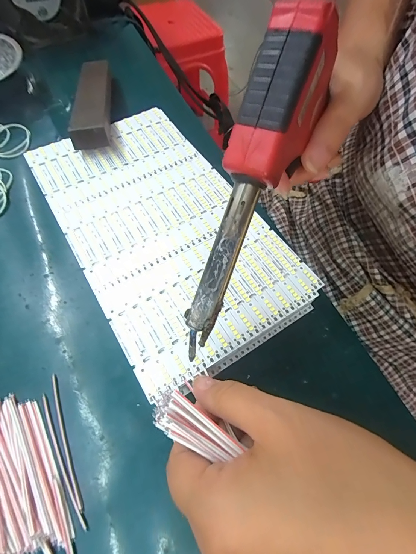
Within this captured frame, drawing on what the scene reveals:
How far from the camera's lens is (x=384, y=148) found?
19.7cm

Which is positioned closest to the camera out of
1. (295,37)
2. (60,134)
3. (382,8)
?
(295,37)

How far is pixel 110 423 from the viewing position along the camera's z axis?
20.3 cm

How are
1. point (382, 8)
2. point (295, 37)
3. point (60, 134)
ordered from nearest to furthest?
point (295, 37) → point (382, 8) → point (60, 134)

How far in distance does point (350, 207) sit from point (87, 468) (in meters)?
0.311

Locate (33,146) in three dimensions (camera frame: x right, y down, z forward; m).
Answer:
(-0.196, -0.147, 0.327)

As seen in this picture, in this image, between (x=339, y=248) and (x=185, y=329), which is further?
(x=339, y=248)

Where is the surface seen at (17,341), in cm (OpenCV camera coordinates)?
(-14.9, 5.0, 22.7)

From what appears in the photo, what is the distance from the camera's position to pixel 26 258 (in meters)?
0.260

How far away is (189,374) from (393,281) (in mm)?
215

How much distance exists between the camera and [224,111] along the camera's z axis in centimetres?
56.1

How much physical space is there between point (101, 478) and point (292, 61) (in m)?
0.257

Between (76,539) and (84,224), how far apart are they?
0.212m

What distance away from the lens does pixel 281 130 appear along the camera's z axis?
0.448 feet

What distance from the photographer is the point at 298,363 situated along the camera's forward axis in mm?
230

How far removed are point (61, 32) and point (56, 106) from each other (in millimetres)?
142

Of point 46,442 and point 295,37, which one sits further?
point 46,442

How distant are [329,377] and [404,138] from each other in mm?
172

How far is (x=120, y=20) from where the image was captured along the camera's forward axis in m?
0.447

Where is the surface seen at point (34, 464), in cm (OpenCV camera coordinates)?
(-11.0, 11.9, 18.5)

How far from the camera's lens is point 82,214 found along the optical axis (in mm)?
246

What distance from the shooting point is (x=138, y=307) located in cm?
21.1

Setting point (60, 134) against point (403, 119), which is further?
point (60, 134)
